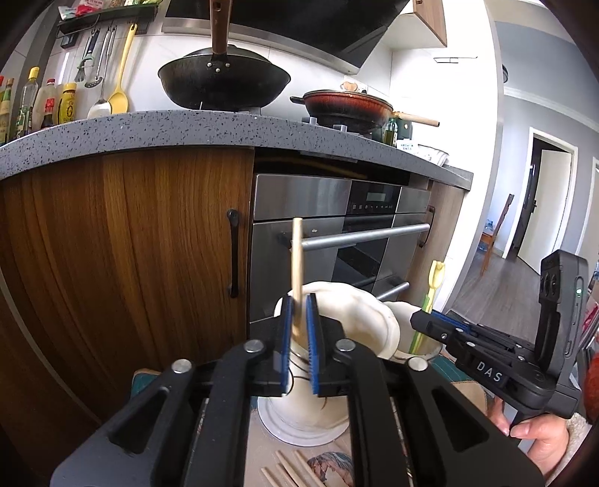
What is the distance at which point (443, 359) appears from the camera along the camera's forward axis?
0.281m

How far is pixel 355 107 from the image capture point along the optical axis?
23.78 inches

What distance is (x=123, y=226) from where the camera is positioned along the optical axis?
0.244 metres

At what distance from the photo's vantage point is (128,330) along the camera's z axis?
0.976 ft

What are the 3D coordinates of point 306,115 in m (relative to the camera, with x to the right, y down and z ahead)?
(0.043, -0.578, 0.905)

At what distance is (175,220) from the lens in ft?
0.937

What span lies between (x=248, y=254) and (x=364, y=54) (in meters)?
1.075

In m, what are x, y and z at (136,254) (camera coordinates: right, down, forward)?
(-0.226, 0.012, 0.268)

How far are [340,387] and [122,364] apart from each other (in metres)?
0.464

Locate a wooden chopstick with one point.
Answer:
[298,262]

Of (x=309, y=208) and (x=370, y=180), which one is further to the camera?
(x=370, y=180)

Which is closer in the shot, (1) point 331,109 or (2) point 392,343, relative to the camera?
(2) point 392,343

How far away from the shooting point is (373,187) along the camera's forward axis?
485 millimetres

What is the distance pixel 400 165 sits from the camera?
46.1 centimetres

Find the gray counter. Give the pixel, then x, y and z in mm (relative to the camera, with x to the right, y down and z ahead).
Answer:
[187, 131], at (-127, -133, 224)

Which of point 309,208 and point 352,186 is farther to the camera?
point 352,186

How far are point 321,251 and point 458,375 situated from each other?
35.1 centimetres

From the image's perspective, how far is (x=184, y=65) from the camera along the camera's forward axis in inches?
13.18

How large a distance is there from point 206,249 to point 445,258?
1.138m
